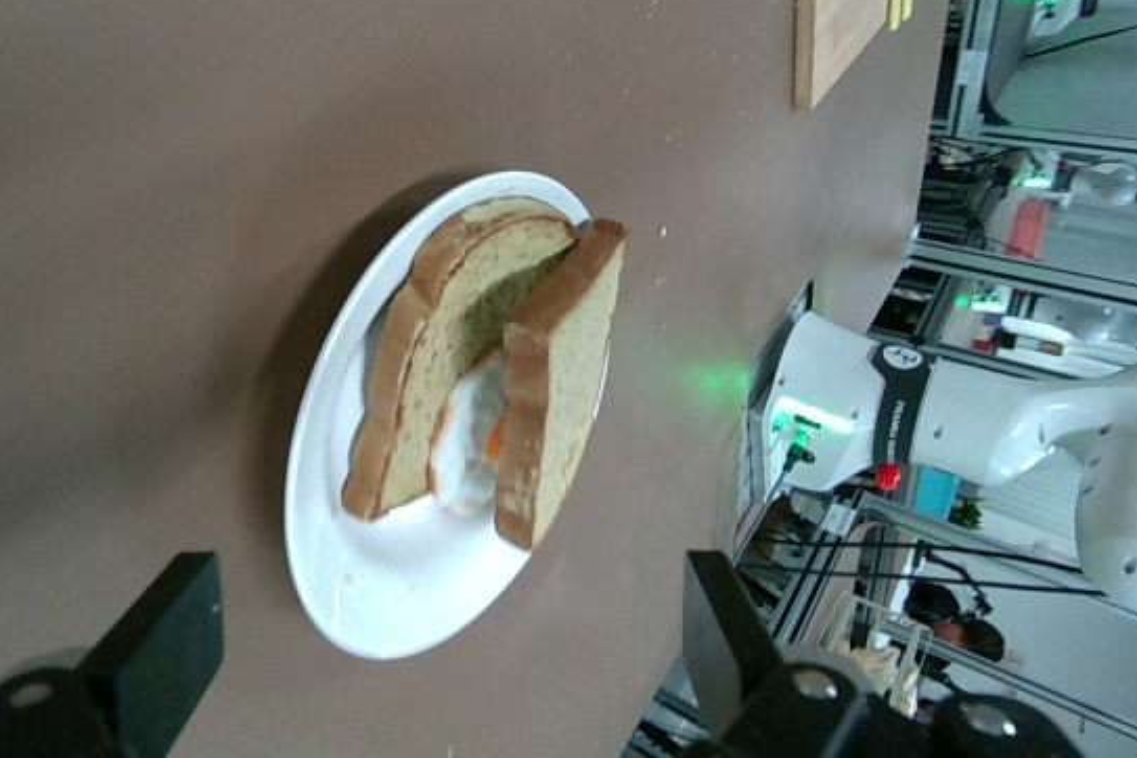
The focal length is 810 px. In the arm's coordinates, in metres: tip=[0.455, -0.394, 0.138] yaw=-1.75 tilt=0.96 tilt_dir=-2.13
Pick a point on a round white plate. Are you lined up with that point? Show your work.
Round white plate: pixel (394, 585)
Spot straight below the gripper: (77, 359)
Offset right in the picture ≈ 0.105 m
Offset up in the picture ≈ -0.163 m
Picture right, in the arm's axes = (cos(yaw), sin(yaw)) = (cos(-1.75), sin(-1.75)) = (-0.178, -0.984)
Picture up, in the arm's axes = (-sin(yaw), cos(yaw)) = (0.984, -0.178)
Move = offset right × picture right + offset up × picture up = 0.105 × (-0.178, -0.984) + (-0.163) × (0.984, -0.178) = (-0.179, -0.074) m
New position = tip + move = (0.455, -0.394) + (-0.179, -0.074) = (0.276, -0.468) m
Length of the move = √((-0.179)² + (-0.074)²) = 0.194 m
Lined up (within 0.02 m)? 0.194 ≥ 0.02, so no
